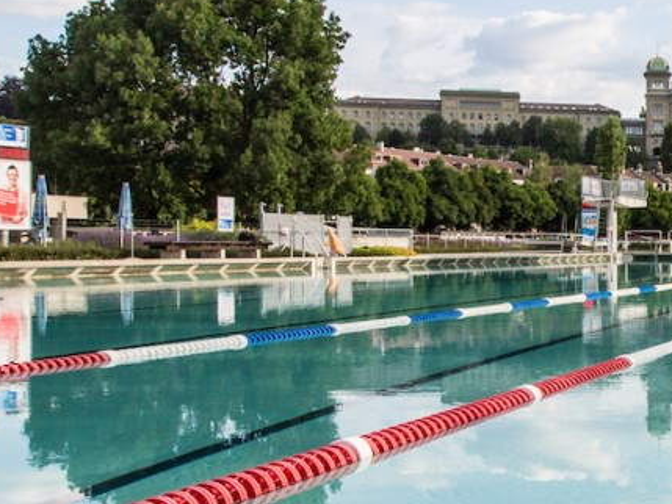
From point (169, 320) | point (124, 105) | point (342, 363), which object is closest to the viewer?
point (342, 363)

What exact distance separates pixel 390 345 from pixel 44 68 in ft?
90.4

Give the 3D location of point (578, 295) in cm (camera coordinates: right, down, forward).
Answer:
(500, 89, 2356)

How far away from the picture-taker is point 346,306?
19.7 m

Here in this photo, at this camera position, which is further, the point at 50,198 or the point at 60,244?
the point at 50,198

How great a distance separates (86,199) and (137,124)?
11968mm

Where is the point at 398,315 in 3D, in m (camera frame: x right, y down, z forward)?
(0.95, 0.95, 17.41)

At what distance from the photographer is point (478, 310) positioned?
18142 millimetres

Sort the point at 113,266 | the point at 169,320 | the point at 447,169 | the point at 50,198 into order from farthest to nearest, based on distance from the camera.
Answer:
the point at 447,169 → the point at 50,198 → the point at 113,266 → the point at 169,320

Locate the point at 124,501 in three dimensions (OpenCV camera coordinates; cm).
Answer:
(-100, 119, 563)

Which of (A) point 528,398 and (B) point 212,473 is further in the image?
(A) point 528,398

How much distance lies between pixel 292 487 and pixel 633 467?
187cm

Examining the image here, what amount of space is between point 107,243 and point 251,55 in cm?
839

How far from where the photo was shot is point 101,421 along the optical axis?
7.82 m

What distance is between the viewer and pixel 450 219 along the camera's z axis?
71.8 metres

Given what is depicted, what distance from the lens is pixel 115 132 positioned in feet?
113

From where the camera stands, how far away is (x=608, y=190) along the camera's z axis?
46.8 meters

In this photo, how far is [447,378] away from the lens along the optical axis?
10.1 meters

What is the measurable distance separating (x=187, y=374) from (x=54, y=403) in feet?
6.19

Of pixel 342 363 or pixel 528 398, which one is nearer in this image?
pixel 528 398

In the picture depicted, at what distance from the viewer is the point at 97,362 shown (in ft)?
36.0

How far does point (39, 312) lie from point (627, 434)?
11.8 metres

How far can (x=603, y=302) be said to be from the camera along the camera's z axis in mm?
21140
